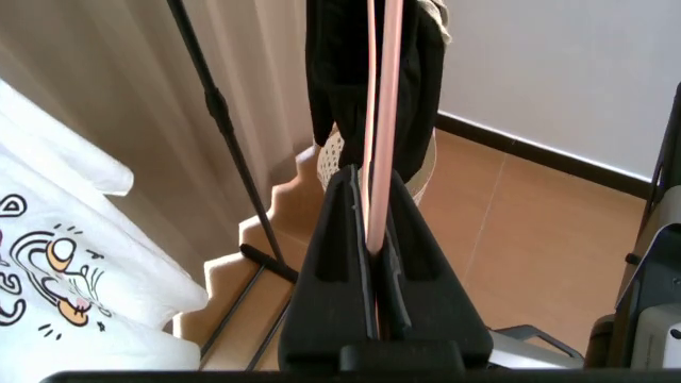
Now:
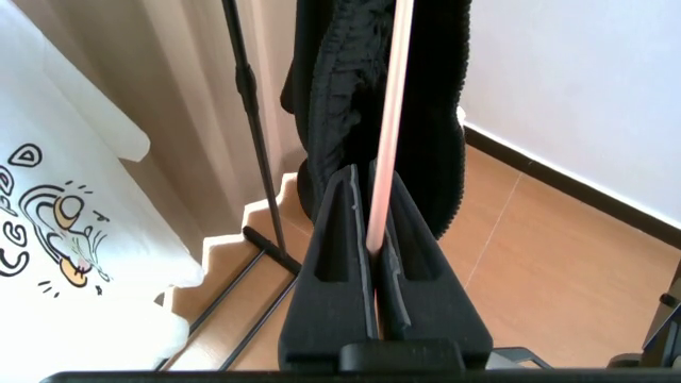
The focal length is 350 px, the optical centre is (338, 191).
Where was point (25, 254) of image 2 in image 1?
[21, 302]
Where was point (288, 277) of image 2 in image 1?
[291, 288]
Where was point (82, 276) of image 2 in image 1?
[82, 314]
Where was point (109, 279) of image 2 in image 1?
[110, 314]
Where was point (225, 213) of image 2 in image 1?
[220, 234]
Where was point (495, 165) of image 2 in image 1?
[479, 150]
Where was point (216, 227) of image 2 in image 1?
[214, 249]
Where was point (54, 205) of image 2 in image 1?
[46, 250]
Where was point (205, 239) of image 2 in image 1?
[205, 263]
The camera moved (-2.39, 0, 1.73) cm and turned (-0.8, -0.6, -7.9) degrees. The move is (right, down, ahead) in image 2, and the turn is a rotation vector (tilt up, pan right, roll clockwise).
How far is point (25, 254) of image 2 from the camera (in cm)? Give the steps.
Same point in image 1: (21, 302)
Lens distortion: small
Corrected for the turn = (21, 302) rotated by (0.8, 0.6, 7.9) degrees = (17, 252)
Shift in x = 17 - 25 = -8 px, too small to triangulate
Depth by eye ≈ 38.0 cm
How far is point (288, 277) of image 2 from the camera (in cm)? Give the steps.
Same point in image 1: (291, 288)
Lens distortion: small
Corrected for the turn = (291, 288) rotated by (0.8, 0.6, 7.9) degrees = (282, 276)
Shift in x = 282 - 288 = -6 px, too small to triangulate
Depth by eye ≈ 125.2 cm
